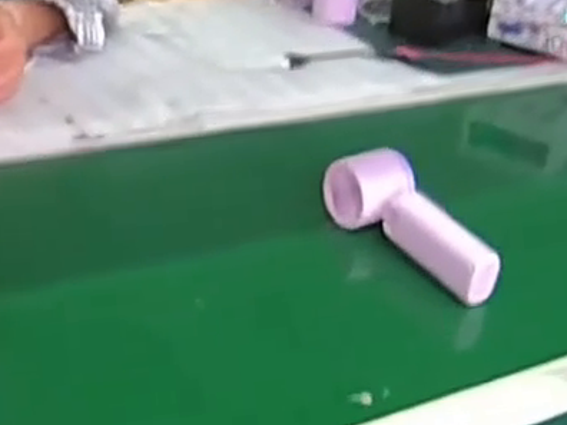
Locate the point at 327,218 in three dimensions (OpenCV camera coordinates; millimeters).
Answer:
(36, 5, 818)

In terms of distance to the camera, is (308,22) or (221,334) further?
(308,22)

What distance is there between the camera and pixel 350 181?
2.625 ft

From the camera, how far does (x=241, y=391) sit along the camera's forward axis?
767mm

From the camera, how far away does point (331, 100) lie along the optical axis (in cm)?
102.0

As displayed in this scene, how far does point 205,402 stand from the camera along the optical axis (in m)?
0.759

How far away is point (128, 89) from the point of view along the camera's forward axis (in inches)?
37.64

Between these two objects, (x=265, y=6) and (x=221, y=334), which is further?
(x=265, y=6)

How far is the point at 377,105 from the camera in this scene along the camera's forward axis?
3.370 ft

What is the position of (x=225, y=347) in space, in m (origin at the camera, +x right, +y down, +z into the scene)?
(-0.046, 0.106, 0.773)

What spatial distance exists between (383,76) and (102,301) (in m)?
0.462

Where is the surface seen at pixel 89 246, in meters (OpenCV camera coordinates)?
(-0.152, 0.027, 0.770)

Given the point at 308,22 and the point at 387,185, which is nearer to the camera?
the point at 387,185

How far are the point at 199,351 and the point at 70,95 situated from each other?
30.2 cm

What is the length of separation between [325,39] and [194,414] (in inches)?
22.23

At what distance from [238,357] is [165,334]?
0.061 m

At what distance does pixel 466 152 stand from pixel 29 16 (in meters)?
0.604

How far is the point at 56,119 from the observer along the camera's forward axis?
0.897 meters

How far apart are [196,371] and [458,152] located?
0.670 meters

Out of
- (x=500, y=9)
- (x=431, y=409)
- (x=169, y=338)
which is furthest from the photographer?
(x=500, y=9)

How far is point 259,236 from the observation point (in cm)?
80.8

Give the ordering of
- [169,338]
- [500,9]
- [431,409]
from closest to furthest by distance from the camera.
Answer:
[431,409] < [169,338] < [500,9]

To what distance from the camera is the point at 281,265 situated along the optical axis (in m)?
0.801
